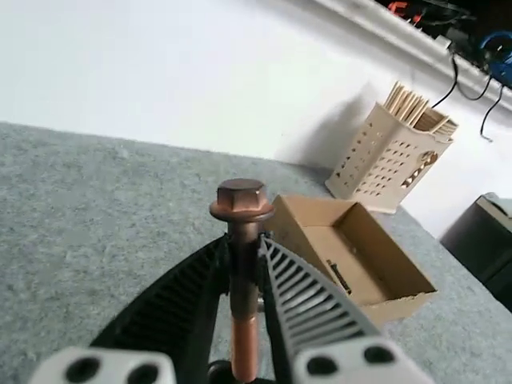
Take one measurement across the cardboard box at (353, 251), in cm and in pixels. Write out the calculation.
True size ≈ 19.4 cm
Opposite edges: (287, 196), (419, 307)
Size in the image = √((419 − 287)² + (307 − 196)²) = 172 px
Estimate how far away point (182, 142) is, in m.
0.505
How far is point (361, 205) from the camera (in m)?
0.508
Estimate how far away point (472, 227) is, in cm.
120.0
